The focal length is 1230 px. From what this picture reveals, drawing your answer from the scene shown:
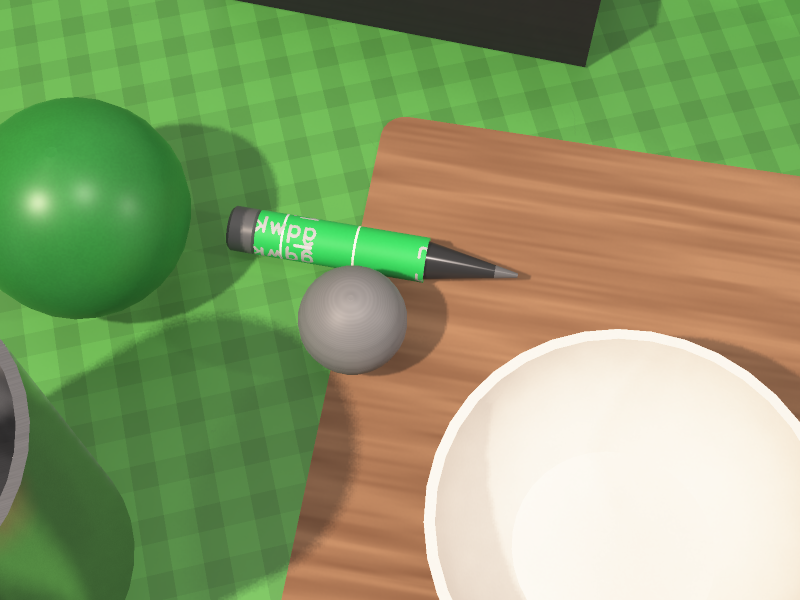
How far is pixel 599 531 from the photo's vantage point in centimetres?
36.3

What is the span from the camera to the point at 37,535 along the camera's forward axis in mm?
275

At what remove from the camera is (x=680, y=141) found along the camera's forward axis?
1.384ft

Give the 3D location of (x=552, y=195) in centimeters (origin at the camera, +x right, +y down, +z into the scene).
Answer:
(5.1, -3.5, 41.3)

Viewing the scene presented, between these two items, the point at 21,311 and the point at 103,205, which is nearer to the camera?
the point at 103,205

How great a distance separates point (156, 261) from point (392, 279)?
0.080 metres

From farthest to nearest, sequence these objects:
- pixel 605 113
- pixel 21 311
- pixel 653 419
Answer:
1. pixel 605 113
2. pixel 21 311
3. pixel 653 419

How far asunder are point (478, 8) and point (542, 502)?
0.549 feet

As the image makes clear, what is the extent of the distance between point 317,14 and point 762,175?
0.542ft

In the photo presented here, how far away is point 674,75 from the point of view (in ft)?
1.420

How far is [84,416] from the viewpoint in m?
0.382

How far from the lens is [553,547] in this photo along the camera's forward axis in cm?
36.1

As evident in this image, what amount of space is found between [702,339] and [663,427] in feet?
0.127

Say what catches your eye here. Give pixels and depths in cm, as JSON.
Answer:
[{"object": "marker", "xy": [351, 247], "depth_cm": 38.9}]

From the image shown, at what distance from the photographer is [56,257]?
1.129 feet

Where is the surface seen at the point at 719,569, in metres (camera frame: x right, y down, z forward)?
(0.093, 0.078, 0.357)

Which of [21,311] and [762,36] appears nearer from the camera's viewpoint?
[21,311]

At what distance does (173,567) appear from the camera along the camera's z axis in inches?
14.28
